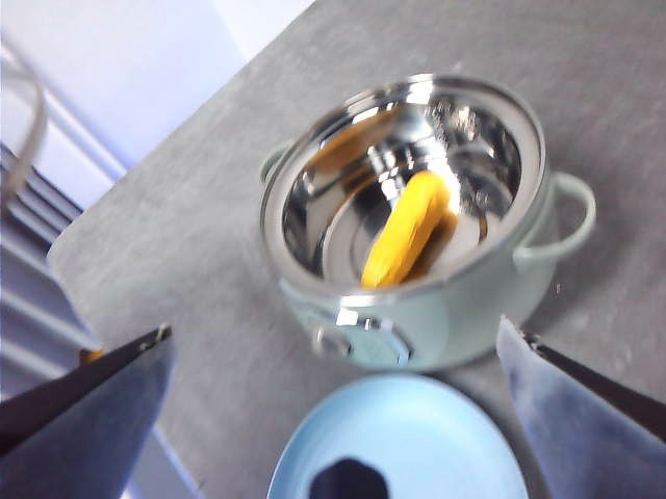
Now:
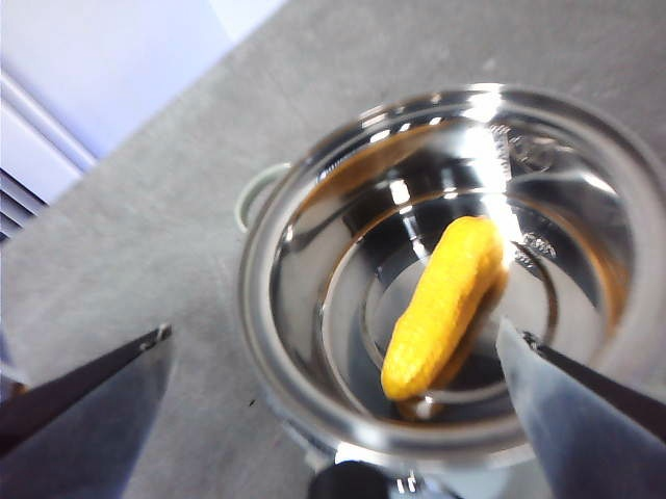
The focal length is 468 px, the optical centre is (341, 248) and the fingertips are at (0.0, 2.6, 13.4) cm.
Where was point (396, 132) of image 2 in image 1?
[371, 115]
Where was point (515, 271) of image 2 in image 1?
[461, 219]
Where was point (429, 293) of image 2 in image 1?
[394, 223]
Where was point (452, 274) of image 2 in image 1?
[410, 210]
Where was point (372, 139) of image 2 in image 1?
[354, 119]
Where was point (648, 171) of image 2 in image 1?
[532, 125]
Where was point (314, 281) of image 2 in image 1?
[317, 226]
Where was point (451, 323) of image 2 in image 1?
[408, 243]
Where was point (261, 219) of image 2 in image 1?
[277, 175]
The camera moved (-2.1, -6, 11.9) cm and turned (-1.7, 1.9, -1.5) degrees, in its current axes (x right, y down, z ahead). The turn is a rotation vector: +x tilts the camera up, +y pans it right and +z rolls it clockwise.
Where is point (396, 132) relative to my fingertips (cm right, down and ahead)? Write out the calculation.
Match in image 1: (371, 115)
Lens distortion: small
Without the rotation = (371, 115) rotated by (1.7, -1.9, 1.5) degrees = (359, 101)
Parallax in x = 359 - 396 = -37 px
Pixels from centre = 359 - 341 = 18 px
Depth = (focal length * move right - pixels from centre * move ahead) / parallax = (468 * (-2.1) - 18 * 11.9) / (-37) = (-982.8 - 214.2) / (-37) = -1197 / (-37) = 32.4 cm
Right of the camera = (x - centre x) * depth / focal length = (396 - 341) * 32.4 / 468 = 3.8 cm
Down from the camera = (y - centre y) * depth / focal length = (132 - 248) * 32.4 / 468 = -8.0 cm
From the fingertips = (right, down, depth) - fingertips = (3.8, -8.0, 32.4) - (0.0, 2.6, 13.4) = (3.8, -10.6, 19.0) cm
Would closing now pinch that exact spot? no
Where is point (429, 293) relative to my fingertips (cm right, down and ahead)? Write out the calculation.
Match in image 1: (394, 223)
Lens distortion: small
Without the rotation = (394, 223) rotated by (1.7, -1.9, 1.5) degrees = (379, 210)
Parallax in y = 210 - 293 = -83 px
Pixels from centre = 210 - 248 = -38 px
Depth = (focal length * move down - pixels from centre * move ahead) / parallax = (468 * (-6) - (-38) * 11.9) / (-83) = (-2808 - (-452.2)) / (-83) = -2355.8 / (-83) = 28.4 cm
Right of the camera = (x - centre x) * depth / focal length = (429 - 341) * 28.4 / 468 = 5.3 cm
Down from the camera = (y - centre y) * depth / focal length = (293 - 248) * 28.4 / 468 = 2.7 cm
From the fingertips = (right, down, depth) - fingertips = (5.3, 2.7, 28.4) - (0.0, 2.6, 13.4) = (5.3, 0.1, 15.0) cm
Would closing now pinch that exact spot? no
